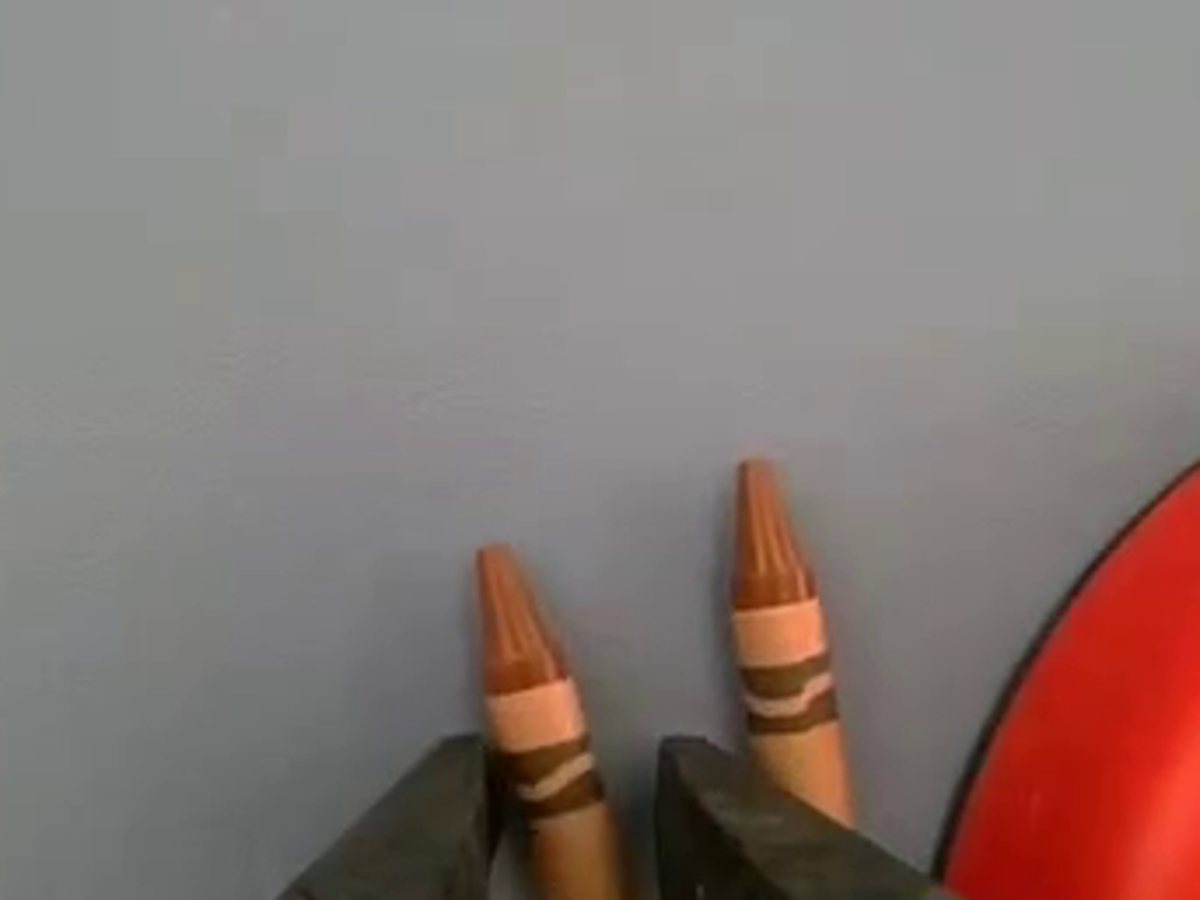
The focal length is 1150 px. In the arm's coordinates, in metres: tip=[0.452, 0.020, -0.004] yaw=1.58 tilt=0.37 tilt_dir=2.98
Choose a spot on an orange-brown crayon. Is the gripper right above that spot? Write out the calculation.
Orange-brown crayon: at (778, 618)
Spot straight below the gripper: (565, 817)
Gap right in the picture ≈ 0.019 m
Gap up in the picture ≈ 0.019 m
Picture right, in the arm's axes = (cos(yaw), sin(yaw)) = (cos(1.58), sin(1.58)) = (-0.009, 1.000)
Picture up, in the arm's axes = (-sin(yaw), cos(yaw)) = (-1.000, -0.009)
Move = gap right × picture right + gap up × picture up = 0.019 × (-0.009, 1.000) + 0.019 × (-1.000, -0.009) = (-0.019, 0.019) m
Target = tip + move = (0.452, 0.020) + (-0.019, 0.019) = (0.433, 0.039) m
Distance to move = √((-0.019)² + 0.019²) = 0.027 m
Lined up (within 0.02 m)? 0.027 ≥ 0.02, so no
